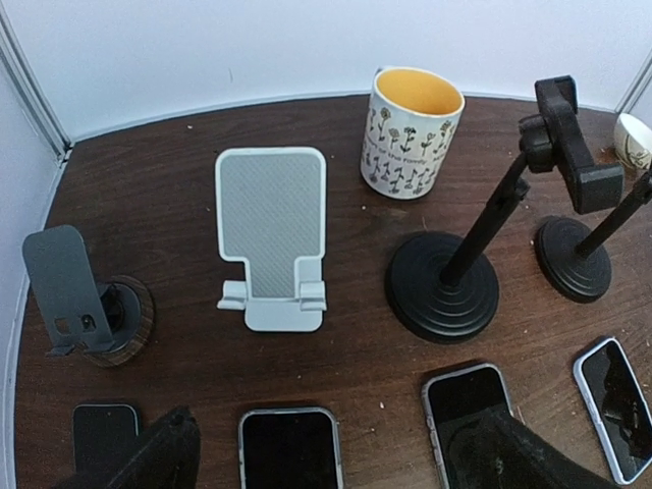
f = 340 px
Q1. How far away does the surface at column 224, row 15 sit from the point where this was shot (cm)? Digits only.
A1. 35.7

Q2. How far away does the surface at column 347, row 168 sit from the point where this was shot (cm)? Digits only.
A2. 39.2

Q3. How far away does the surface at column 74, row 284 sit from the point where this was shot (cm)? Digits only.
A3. 20.9

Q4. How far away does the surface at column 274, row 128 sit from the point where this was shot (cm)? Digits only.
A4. 42.4

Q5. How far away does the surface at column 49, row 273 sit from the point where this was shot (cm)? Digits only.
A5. 20.1

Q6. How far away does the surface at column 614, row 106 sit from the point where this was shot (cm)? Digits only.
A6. 58.7

